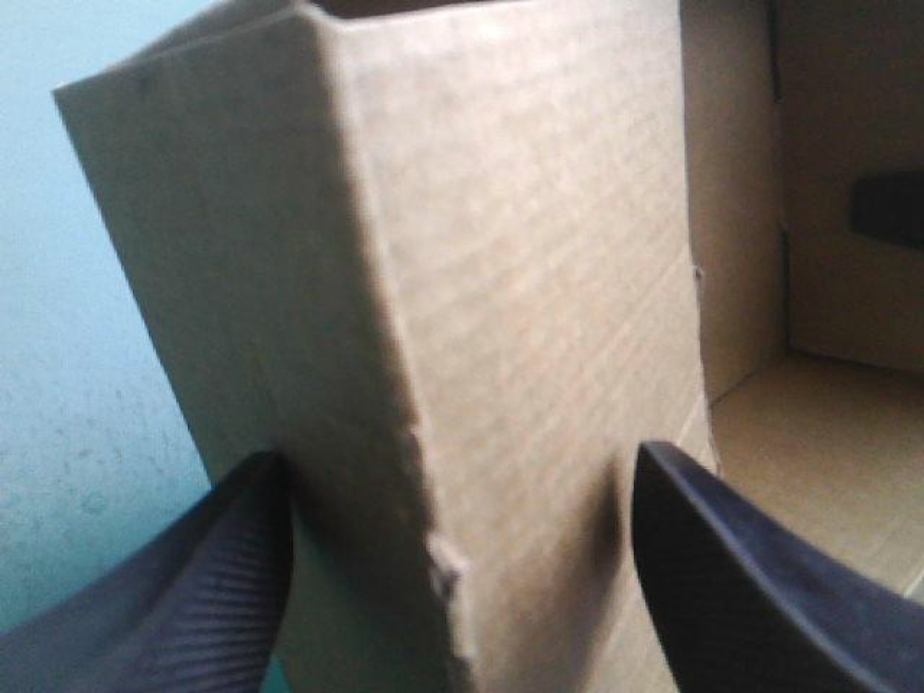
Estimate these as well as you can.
To point the jaws dead-on at the box seen at [419, 234], how much should they move horizontally and vertically in the end effector's frame, in mm? Say it as you would aloud.

Six millimetres left, fifty-two millimetres up.

